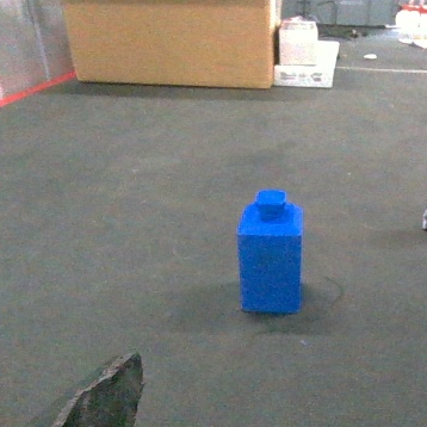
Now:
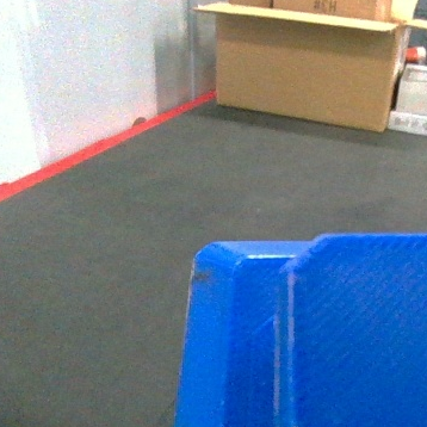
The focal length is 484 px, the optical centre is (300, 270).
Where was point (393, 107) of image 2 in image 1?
[276, 61]
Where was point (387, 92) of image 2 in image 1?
[267, 41]
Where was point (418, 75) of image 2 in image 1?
[297, 26]
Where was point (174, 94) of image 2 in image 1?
[22, 75]
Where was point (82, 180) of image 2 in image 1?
out of view
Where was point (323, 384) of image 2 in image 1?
out of view
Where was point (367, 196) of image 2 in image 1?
[263, 144]
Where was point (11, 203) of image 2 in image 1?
out of view
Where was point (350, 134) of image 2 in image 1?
[234, 93]
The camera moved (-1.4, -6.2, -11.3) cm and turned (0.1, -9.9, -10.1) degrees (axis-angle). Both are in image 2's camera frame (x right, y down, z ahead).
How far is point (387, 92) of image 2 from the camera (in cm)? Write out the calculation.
In image 1: (267, 41)
Lens distortion: small
Without the rotation = (267, 41) rotated by (-0.1, 9.9, 10.1) degrees = (392, 45)
Shift in y = 45 − 92 = -47 px
Pixels from centre = 45 − 270 = -225 px
Depth = (focal length × move down − pixels from centre × move ahead) ÷ shift = (484 × (-6.2) − (-225) × (-11.3)) ÷ (-47) = (-3000.8 − 2542.5) ÷ (-47) = -5543.3 ÷ (-47) = 117.9 cm
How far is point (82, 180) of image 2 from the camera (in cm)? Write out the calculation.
In image 1: out of view, so can't triangulate
Depth by eye ≈ 83.6 cm
